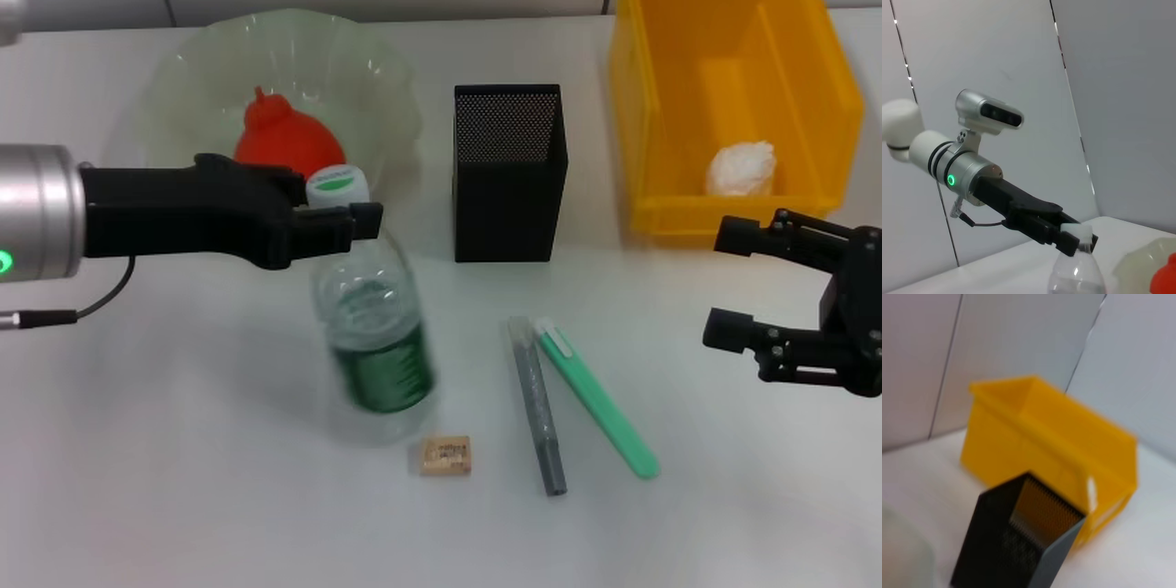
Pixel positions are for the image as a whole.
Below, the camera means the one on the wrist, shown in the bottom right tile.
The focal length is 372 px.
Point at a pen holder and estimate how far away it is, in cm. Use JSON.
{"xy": [1017, 539], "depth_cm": 29.1}
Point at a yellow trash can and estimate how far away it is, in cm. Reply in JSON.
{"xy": [1047, 447], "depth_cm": 41.6}
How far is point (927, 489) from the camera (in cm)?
46.0
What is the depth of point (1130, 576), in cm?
45.1
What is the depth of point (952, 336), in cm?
47.2
